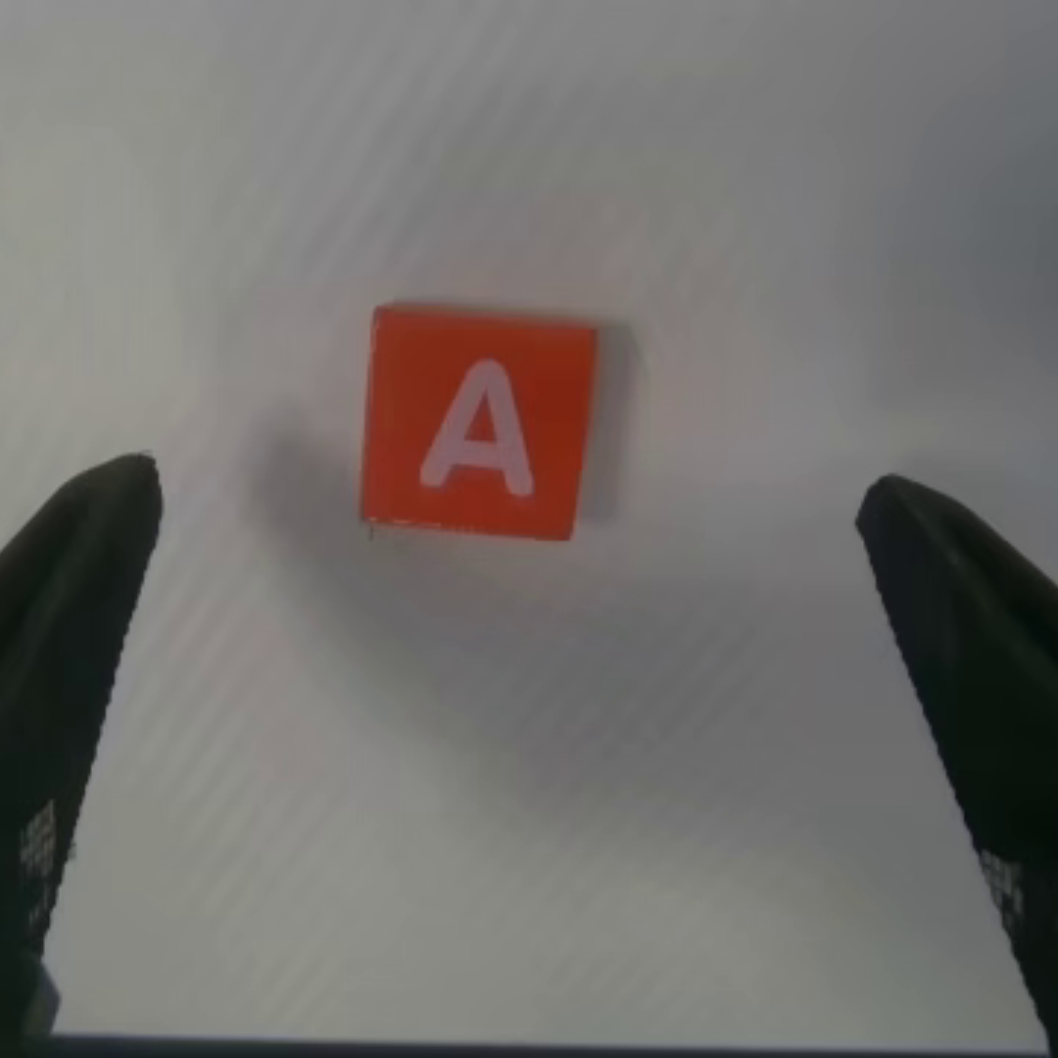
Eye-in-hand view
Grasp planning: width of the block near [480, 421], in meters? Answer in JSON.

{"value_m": 0.030}

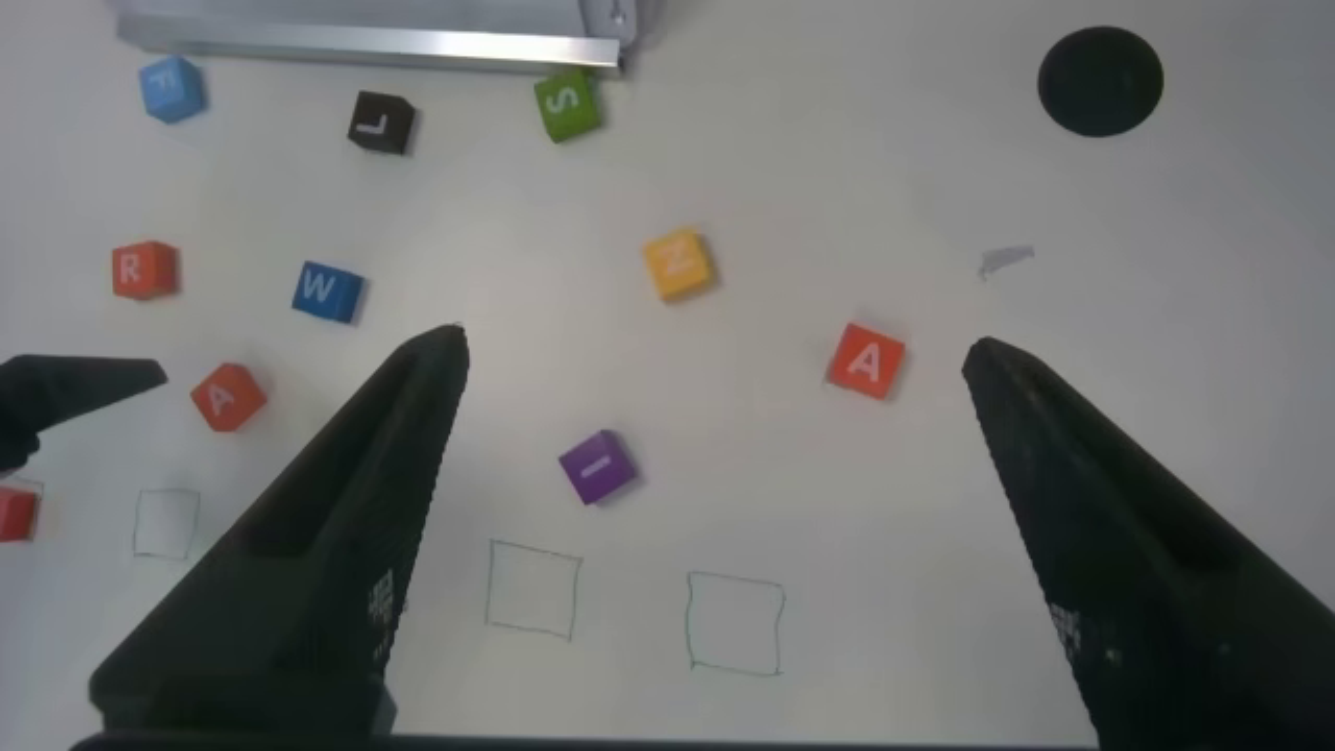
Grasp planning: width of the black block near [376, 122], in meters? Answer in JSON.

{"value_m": 0.034}

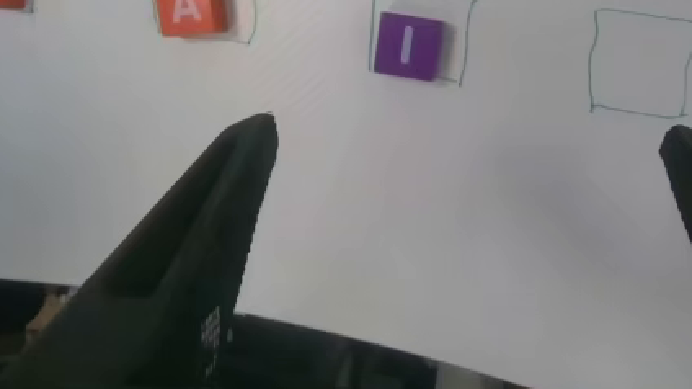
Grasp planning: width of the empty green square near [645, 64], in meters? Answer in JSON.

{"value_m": 0.049}

